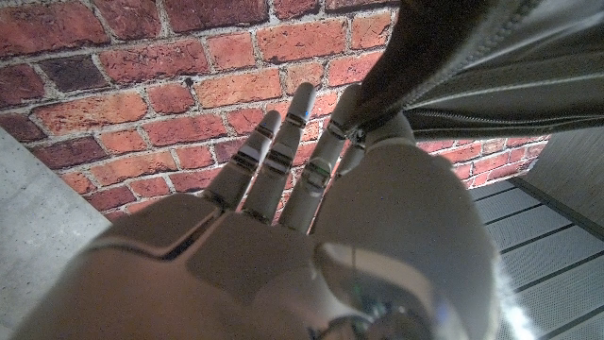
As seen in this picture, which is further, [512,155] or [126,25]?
[512,155]

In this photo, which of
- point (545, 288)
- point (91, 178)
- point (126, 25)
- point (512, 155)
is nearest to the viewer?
point (126, 25)

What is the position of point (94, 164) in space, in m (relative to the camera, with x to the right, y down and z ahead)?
(-0.503, -0.028, 0.500)

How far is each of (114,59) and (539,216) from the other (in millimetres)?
2542

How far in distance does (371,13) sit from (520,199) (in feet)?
7.135

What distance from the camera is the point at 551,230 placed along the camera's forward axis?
1.532 m

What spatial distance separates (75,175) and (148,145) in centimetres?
18.3

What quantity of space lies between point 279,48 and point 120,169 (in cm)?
47.8

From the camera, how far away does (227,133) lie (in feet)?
1.717

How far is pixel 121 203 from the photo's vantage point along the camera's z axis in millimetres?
580

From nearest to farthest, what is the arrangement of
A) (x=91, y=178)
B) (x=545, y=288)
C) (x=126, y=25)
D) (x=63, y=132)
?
(x=126, y=25) < (x=63, y=132) < (x=91, y=178) < (x=545, y=288)

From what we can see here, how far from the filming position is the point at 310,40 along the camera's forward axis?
1.450 feet

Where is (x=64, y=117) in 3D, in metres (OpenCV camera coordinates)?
(-0.493, -0.113, 0.428)

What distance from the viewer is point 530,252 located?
143.2 cm

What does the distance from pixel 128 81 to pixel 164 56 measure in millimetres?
89

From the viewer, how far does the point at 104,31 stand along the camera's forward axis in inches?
14.63

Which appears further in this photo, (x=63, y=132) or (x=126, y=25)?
(x=63, y=132)

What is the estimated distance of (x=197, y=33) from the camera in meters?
0.401

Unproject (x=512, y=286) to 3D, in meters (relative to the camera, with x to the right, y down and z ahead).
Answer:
(1.287, 0.626, 1.303)

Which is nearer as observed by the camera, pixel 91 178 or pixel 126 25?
pixel 126 25

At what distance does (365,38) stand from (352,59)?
0.045 meters

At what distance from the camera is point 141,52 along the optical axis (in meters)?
0.399

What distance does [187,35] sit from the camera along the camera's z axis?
0.401 metres
